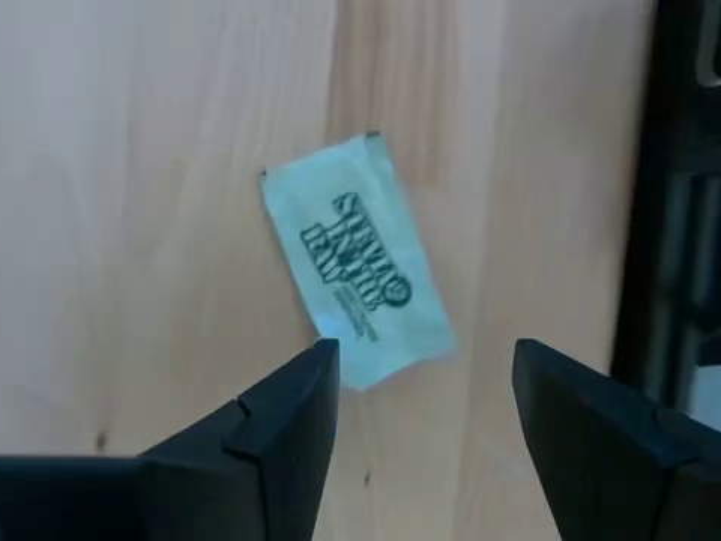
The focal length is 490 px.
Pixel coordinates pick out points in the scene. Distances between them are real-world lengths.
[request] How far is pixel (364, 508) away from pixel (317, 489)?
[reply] A straight line from pixel (364, 508) to pixel (317, 489) would be 6.2 cm long.
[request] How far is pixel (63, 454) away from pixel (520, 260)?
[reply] A straight line from pixel (63, 454) to pixel (520, 260) would be 13.5 cm long.
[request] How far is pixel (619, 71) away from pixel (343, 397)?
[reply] A straight line from pixel (619, 71) to pixel (343, 397) would be 12.9 cm long.
